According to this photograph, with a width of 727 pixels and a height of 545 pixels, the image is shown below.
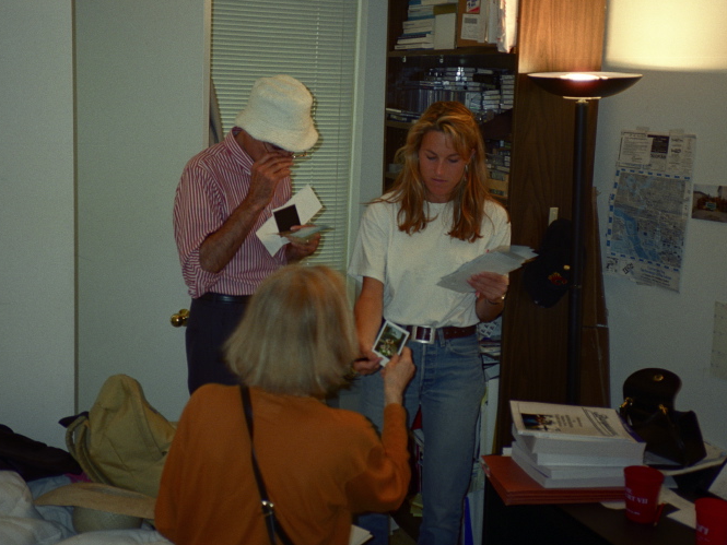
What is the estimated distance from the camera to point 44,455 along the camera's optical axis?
2341mm

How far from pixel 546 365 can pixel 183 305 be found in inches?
53.2

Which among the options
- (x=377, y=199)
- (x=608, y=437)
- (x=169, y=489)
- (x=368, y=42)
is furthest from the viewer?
(x=368, y=42)

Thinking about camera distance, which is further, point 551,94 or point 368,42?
point 368,42

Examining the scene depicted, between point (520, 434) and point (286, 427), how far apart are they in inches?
33.8

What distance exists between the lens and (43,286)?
8.03ft

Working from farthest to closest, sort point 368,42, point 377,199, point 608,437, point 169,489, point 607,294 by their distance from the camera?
point 368,42, point 607,294, point 377,199, point 608,437, point 169,489

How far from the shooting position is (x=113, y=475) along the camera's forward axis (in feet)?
7.73

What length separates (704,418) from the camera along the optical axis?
8.01 ft

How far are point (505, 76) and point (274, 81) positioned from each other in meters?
1.10

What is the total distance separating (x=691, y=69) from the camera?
8.01 ft

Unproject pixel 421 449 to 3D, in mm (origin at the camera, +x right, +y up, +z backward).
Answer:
(226, -695, -3035)

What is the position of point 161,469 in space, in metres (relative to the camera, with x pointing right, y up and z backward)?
(-0.63, -0.62, -2.38)

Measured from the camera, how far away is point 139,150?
107 inches

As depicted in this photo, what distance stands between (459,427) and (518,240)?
0.72 meters

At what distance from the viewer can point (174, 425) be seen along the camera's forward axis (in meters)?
2.60

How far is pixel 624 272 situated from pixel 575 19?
2.93 feet

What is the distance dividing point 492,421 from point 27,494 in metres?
1.61

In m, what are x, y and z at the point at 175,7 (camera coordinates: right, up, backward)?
(-0.67, 0.95, -2.66)

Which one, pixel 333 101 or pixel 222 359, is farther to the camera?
pixel 333 101

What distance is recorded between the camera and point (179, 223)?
89.4 inches

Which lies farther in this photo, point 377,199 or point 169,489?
point 377,199

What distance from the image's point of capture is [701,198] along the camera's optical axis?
2.41 metres
